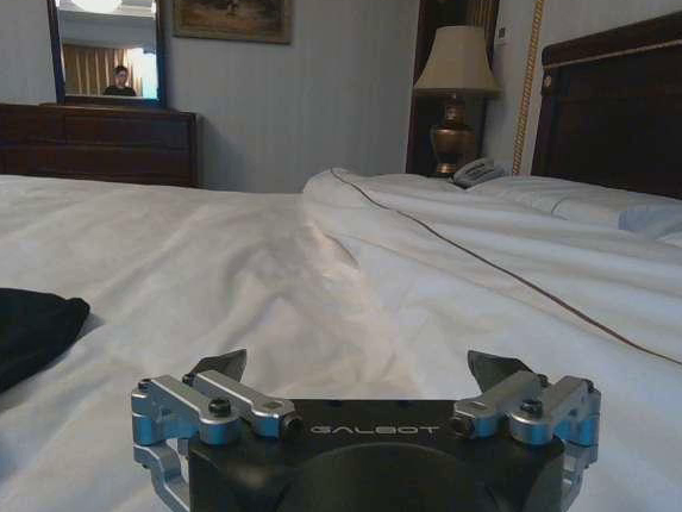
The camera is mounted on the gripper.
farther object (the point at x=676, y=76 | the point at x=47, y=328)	The point at x=676, y=76
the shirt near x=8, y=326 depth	463 mm
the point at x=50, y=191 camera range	1200 mm
